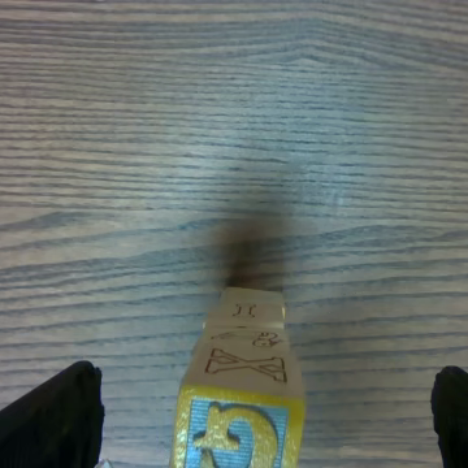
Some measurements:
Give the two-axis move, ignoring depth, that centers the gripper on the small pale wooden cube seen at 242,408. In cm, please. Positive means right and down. [-0.8, +0.4]
